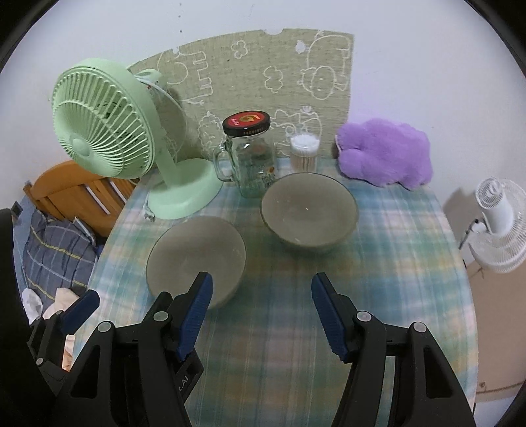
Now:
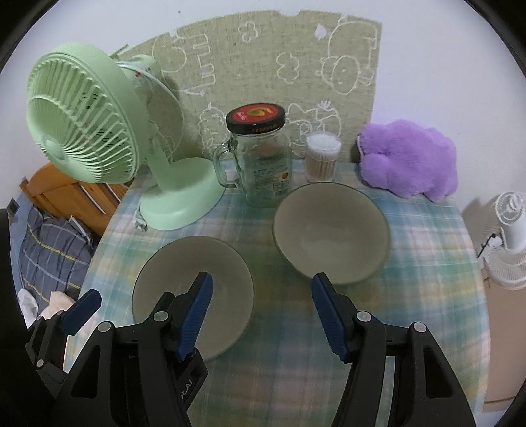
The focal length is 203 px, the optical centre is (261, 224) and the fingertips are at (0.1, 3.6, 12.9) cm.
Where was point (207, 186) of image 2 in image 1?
[207, 181]
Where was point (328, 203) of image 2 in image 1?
[307, 189]
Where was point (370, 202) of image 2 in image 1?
[344, 188]
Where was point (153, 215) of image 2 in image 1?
[160, 207]
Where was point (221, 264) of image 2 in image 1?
[218, 245]
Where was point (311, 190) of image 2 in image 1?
[293, 178]
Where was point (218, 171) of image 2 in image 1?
[217, 168]
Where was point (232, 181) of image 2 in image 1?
[228, 176]
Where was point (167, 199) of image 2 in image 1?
[172, 193]
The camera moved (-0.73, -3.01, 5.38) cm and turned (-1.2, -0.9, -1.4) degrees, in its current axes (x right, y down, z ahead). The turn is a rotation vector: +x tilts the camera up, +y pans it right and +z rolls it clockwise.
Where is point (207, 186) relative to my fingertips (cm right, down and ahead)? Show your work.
Same point in image 1: (207, 181)
Lens distortion: too large to triangulate
Depth by eye: about 32.5 cm
Right of the camera: about -8.9 cm
Down from the camera: about -6.3 cm
Offset = (right, down, depth) - fingertips = (-8.9, -6.3, 32.5) - (0.1, 3.6, 12.9) = (-9.0, -9.9, 19.6) cm
Between the fingers? no
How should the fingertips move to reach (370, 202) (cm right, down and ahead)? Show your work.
Same point in image 1: (344, 188)
Lens distortion: too large to triangulate
Depth by eye: about 21.0 cm
Right of the camera: about 12.6 cm
Down from the camera: about -2.6 cm
Offset = (right, down, depth) - fingertips = (12.6, -2.6, 21.0) - (0.1, 3.6, 12.9) = (12.5, -6.2, 8.1) cm
Between the fingers? no
